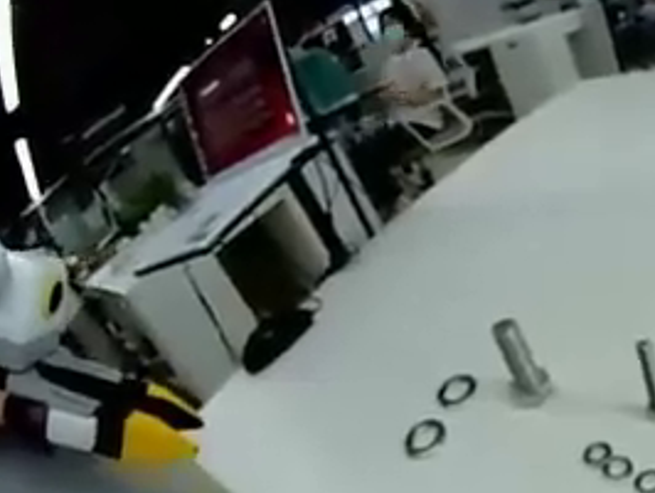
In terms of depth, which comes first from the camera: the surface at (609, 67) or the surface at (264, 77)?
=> surface at (264, 77)
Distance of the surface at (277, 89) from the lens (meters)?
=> 0.80
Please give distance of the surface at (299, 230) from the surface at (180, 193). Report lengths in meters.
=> 0.84
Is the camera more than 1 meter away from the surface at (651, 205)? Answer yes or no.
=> no
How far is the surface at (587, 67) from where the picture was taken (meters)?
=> 3.41
